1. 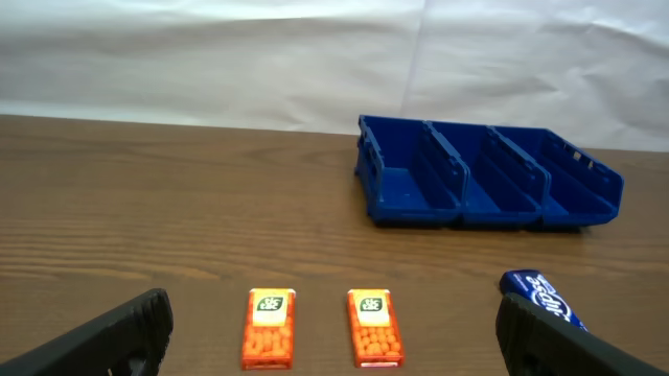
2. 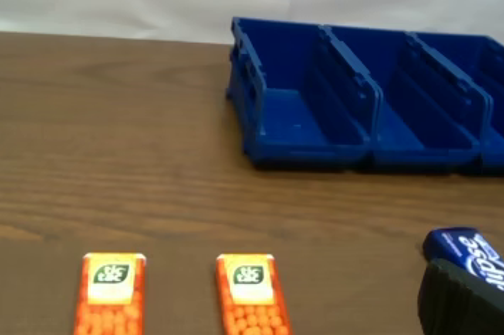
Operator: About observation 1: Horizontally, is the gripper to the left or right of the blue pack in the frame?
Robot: left
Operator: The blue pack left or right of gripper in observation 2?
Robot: right
